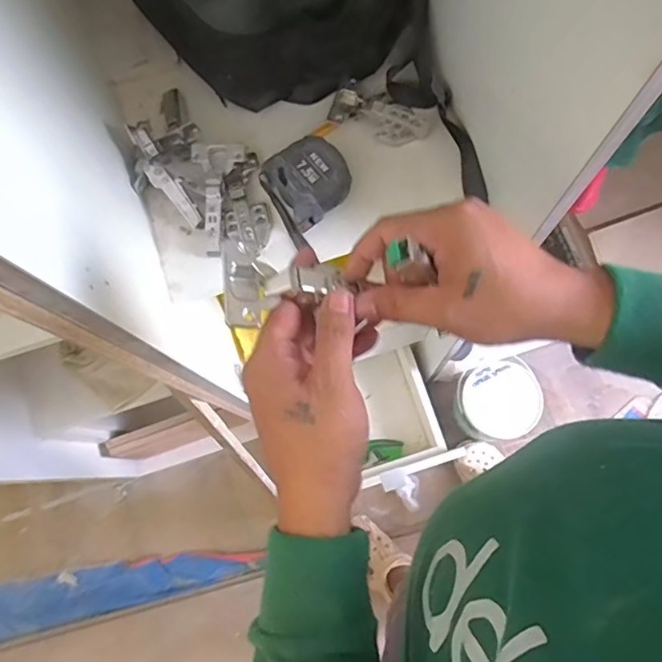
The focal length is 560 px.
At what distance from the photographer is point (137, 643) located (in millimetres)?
1513

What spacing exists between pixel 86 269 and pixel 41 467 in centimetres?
83.1

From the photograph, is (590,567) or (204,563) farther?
(204,563)

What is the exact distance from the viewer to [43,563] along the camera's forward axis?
5.010 ft

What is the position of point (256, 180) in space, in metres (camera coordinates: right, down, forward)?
(-0.085, -0.171, 0.634)

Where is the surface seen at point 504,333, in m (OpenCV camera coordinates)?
(0.103, 0.001, 0.332)

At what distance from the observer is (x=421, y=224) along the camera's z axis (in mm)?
330

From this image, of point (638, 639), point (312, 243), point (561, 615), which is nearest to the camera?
point (638, 639)

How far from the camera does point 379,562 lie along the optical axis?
1263 mm

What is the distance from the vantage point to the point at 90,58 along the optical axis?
68.5cm

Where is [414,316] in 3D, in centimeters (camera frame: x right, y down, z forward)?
(5.1, -0.9, 34.1)

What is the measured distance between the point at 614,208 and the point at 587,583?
1273mm

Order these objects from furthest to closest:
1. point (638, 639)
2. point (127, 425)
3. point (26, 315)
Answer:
1. point (127, 425)
2. point (26, 315)
3. point (638, 639)

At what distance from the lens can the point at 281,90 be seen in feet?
2.08

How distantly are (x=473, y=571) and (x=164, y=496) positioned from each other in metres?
1.37

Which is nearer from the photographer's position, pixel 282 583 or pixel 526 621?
pixel 526 621

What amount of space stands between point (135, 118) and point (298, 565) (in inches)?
22.71

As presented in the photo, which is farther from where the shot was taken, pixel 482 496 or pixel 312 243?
pixel 312 243

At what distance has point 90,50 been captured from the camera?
2.247 feet

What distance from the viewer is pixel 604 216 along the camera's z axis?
1321 millimetres

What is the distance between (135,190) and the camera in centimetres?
62.7

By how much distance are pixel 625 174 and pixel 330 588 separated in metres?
1.31

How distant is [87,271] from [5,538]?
1434 millimetres
